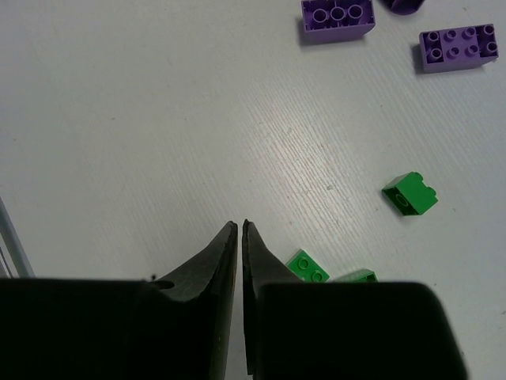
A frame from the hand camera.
Keeping the small green studded plastic brick near (303, 265) where it is, which way must the small green lego near (408, 193) be moved to reach it, right or left?
Left
Direction check: does moving the small green studded plastic brick near (303, 265) to the purple lego near (470, 47) mean going left or right in the image?
Right
With the gripper fingers opening to 2 centimeters, is the small green lego near (408, 193) too wide to fit between them?
Yes
If the small green studded plastic brick near (303, 265) were slid to the small green lego near (408, 193), which way would it move in the image, down or up?
Up
